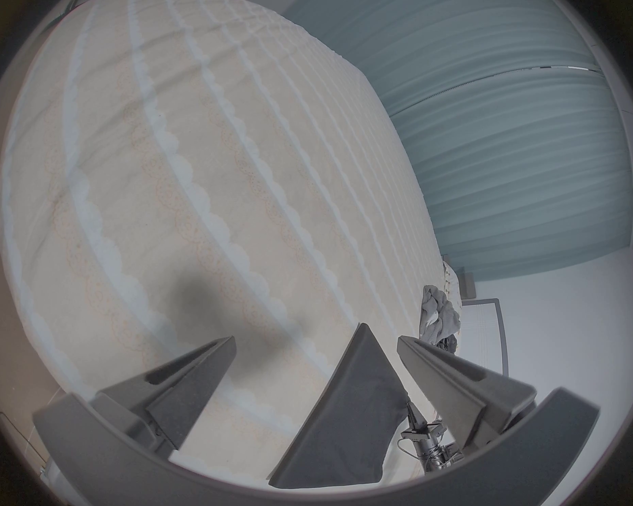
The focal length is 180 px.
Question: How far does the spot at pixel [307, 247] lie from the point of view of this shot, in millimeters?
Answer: 193 mm.

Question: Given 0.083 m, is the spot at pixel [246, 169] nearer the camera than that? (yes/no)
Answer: No.

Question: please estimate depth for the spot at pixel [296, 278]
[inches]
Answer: 6.9 in.

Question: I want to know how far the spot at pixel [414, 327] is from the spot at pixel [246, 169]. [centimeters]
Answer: 53.0 cm.

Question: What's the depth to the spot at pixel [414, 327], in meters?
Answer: 0.435 m.

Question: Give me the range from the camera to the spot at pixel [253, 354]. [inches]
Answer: 5.0 in.

